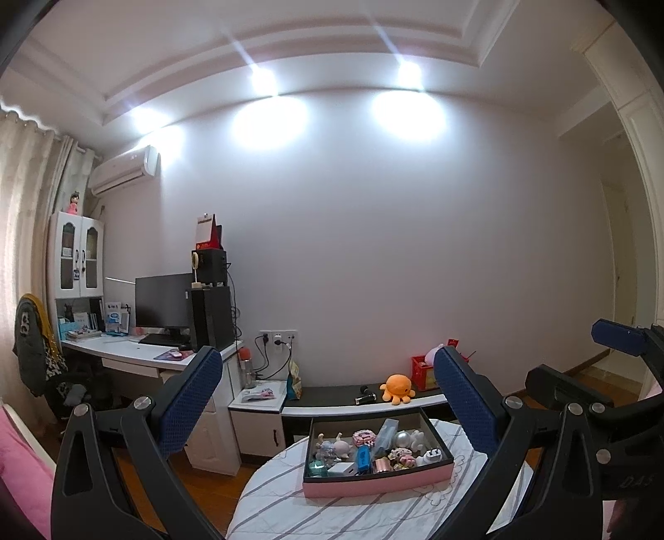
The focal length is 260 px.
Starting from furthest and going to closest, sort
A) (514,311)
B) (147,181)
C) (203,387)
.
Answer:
(147,181), (514,311), (203,387)

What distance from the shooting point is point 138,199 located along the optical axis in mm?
1657

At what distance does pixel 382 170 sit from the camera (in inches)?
62.15

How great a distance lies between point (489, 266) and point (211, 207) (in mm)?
1983

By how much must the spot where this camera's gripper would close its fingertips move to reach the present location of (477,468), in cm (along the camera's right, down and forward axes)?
(29.8, 34.6, 19.1)

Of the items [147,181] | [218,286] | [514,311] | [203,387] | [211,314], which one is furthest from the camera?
[147,181]

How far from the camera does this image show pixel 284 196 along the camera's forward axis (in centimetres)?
159.5

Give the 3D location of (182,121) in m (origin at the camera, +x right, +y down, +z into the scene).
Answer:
(-1.240, -1.318, 1.672)

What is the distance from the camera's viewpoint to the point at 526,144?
153.7cm

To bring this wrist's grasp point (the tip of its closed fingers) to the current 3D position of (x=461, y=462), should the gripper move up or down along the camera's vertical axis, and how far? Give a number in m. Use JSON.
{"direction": "down", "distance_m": 0.350}

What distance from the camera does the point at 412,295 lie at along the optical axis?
1540 mm

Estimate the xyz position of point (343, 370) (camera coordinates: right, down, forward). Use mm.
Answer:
(116, 614, 1534)

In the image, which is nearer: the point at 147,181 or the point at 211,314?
the point at 211,314

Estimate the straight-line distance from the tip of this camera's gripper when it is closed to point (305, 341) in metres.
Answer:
1.478

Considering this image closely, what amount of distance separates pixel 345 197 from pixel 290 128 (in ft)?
2.228

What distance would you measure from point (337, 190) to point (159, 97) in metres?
1.600

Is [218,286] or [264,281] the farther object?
[264,281]

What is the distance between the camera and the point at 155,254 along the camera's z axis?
1.623 m

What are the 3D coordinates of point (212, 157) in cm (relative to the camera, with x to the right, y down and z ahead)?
(-84.0, -86.4, 163.4)

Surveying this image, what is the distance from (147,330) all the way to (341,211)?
1.648 meters

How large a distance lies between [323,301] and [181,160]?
1551mm

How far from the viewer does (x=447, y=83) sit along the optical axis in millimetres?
1445

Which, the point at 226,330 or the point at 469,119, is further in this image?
the point at 469,119

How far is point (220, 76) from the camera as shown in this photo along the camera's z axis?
4.224 ft

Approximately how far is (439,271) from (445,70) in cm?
152.2

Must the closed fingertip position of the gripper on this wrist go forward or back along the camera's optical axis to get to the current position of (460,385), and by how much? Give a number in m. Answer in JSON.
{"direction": "back", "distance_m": 0.053}

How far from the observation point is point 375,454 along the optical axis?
0.433m
